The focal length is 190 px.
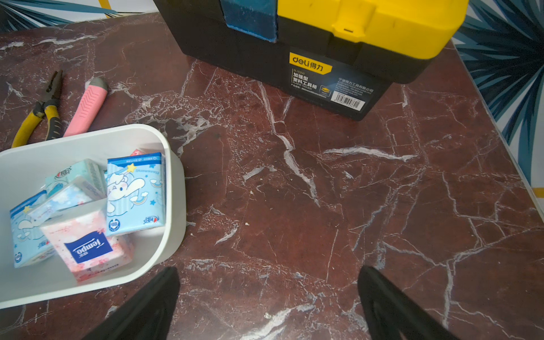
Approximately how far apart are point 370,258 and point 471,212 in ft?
0.48

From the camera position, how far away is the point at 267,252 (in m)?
0.24

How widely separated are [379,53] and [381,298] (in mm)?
183

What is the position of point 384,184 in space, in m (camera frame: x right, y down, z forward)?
(0.162, 0.021, 0.263)

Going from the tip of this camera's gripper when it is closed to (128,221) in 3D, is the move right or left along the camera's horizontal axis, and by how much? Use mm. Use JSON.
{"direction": "left", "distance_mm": 137}

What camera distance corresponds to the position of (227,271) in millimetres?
240

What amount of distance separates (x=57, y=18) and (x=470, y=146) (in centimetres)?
79.8

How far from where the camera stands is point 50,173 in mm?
280

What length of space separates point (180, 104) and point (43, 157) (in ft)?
0.62

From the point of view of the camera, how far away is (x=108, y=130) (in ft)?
0.78

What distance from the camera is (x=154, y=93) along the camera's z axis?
32.8cm

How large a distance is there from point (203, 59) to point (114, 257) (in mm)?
302

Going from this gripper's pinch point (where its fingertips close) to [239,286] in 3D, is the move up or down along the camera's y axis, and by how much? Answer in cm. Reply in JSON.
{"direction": "down", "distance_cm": 8.6}

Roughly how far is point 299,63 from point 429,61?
0.432 ft

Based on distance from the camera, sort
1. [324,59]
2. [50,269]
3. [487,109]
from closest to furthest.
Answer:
[324,59] < [50,269] < [487,109]

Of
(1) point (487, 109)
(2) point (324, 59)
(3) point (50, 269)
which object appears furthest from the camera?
(1) point (487, 109)

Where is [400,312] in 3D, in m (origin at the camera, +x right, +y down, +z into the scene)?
(0.047, 0.047, 0.067)

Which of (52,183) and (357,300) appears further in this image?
(52,183)

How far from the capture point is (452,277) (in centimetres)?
22.6

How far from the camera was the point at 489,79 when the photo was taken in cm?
33.7

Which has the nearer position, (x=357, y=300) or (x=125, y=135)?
(x=357, y=300)

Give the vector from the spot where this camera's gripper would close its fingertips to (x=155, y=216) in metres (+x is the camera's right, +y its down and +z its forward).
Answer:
(-0.115, -0.004, 0.099)

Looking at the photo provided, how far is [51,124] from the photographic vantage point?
0.994 ft

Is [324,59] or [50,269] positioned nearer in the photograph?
[324,59]

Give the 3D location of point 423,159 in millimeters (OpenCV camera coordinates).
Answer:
(222, -10, 270)

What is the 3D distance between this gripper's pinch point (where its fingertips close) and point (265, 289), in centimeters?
16.3

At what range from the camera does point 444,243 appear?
237 millimetres
